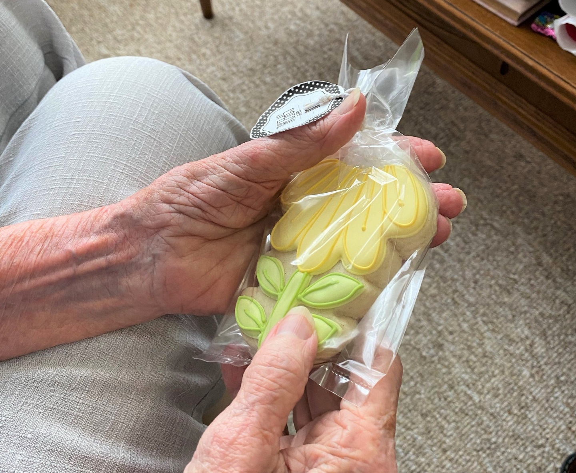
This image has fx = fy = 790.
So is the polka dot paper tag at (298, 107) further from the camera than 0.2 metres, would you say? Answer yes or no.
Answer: yes
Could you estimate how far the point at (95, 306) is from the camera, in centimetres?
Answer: The point at (95, 306) sits about 37.8 centimetres away.
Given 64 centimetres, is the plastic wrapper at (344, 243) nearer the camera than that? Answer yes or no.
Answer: yes
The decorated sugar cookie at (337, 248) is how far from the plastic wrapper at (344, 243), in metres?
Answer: roughly 0.004 metres
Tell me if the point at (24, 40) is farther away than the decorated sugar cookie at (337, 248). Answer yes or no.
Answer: yes
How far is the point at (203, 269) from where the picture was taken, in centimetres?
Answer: 38.8 centimetres or so.
